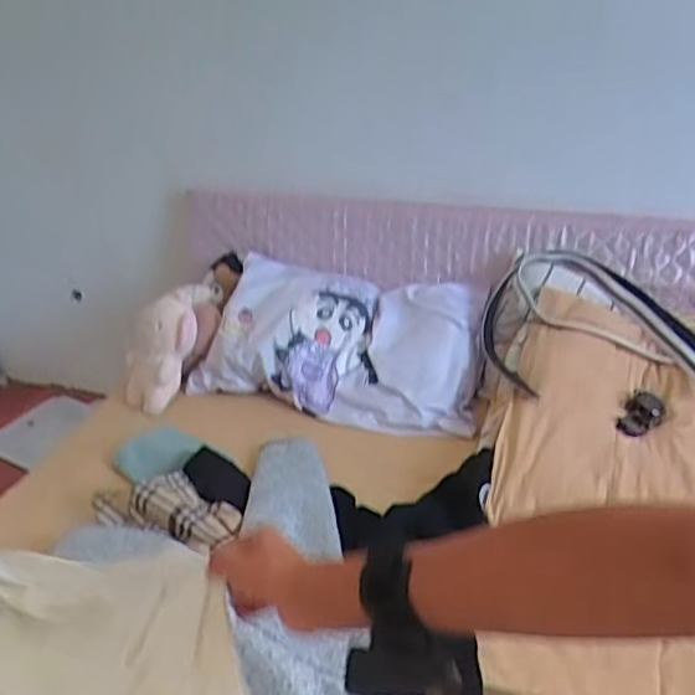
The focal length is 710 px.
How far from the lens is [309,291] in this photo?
60.98 inches

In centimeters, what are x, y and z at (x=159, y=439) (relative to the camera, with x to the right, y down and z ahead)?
(-35.3, 17.4, 133.5)

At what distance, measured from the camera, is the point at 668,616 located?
363mm

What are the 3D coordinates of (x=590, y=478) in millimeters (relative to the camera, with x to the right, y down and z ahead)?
(411, 222, 1206)

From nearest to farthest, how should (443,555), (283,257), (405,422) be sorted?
(443,555) → (405,422) → (283,257)

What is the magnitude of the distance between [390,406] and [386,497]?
181 millimetres

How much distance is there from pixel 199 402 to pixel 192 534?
0.415m

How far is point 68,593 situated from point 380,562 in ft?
2.117

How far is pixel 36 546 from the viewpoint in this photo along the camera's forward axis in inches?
46.02

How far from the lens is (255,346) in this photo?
147.2cm

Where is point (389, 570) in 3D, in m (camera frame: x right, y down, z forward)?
(0.027, 0.147, 0.468)

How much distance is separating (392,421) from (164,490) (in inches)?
19.06

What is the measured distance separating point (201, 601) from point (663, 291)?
1.222m

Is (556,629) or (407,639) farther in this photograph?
(407,639)

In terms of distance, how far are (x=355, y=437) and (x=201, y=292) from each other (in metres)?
0.497

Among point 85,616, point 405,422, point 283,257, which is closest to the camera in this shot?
point 85,616

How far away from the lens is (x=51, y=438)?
6.789 ft

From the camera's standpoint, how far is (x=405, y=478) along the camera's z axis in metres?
1.410

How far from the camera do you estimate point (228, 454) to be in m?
1.497

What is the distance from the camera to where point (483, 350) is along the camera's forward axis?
4.831ft

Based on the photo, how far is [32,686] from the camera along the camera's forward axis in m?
0.848

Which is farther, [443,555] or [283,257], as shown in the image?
[283,257]

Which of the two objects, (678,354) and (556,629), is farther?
(678,354)
